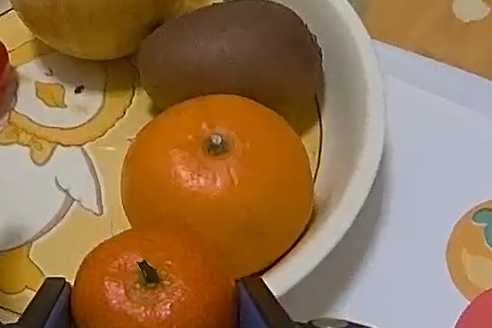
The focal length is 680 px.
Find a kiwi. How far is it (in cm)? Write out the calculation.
Position in the image: (228, 54)
Opposite edges: (140, 47), (322, 71)
Span in the image = √((322 - 140)² + (71 - 47)²) = 184 px
True span ≈ 6.5 cm
Distance = focal length · true span / span in the image = 680 · 6.5 / 184 = 24.0 cm
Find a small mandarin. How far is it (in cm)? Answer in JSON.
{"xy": [151, 309], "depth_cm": 12.7}
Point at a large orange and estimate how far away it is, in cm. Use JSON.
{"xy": [215, 186], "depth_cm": 18.9}
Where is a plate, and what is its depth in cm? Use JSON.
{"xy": [356, 84], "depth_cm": 22.8}
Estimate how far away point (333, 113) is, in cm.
23.7
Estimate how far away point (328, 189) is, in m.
0.213
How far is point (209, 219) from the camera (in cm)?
18.9
